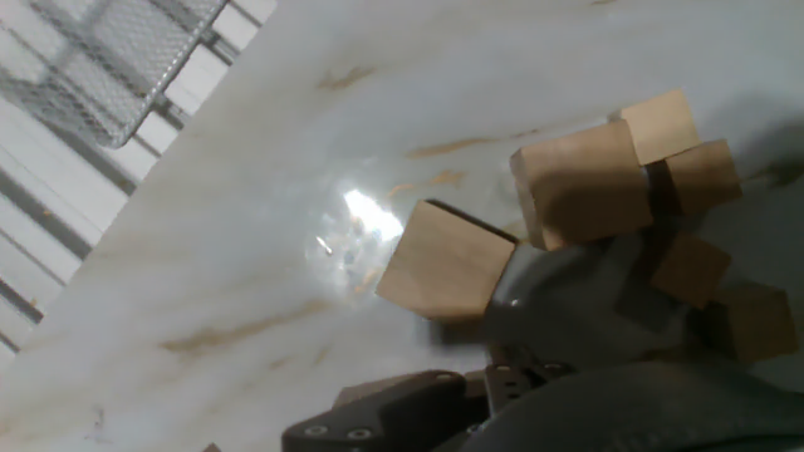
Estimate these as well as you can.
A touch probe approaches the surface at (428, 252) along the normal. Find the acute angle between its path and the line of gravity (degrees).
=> 1°.
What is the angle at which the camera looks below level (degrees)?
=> 86°.
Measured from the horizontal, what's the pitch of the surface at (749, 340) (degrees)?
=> 2°.
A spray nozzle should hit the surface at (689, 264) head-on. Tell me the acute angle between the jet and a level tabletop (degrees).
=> 88°.
